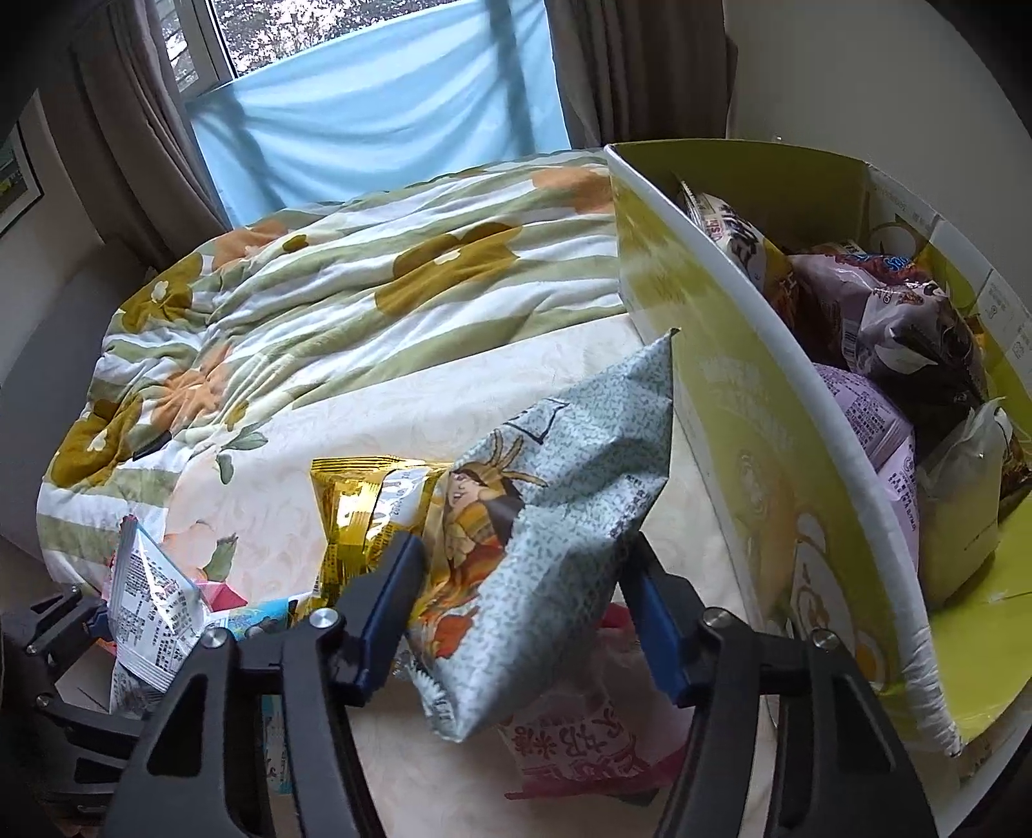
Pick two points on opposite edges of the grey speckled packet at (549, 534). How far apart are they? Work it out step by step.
Real size ~ 5.5 cm
Edge pixels: (437, 481), (619, 568)
Size in pixels = sqrt((619 - 437)**2 + (568 - 481)**2) = 202 px
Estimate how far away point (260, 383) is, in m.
0.591
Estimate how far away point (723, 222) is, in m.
0.164
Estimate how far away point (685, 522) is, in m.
0.186
